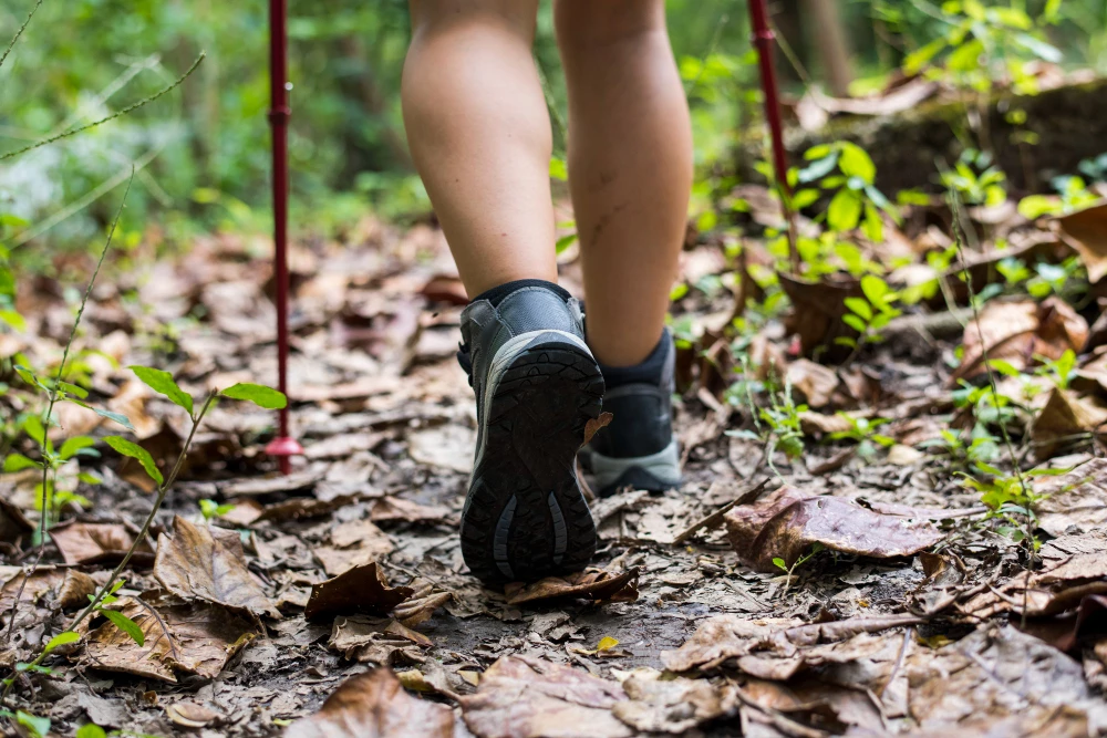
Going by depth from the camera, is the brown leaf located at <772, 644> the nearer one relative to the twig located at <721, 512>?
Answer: Yes.
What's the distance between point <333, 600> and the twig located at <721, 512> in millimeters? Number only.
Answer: 326
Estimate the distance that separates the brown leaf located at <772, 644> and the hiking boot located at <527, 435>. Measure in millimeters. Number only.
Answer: 232
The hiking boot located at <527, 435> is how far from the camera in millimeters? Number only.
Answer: 1012
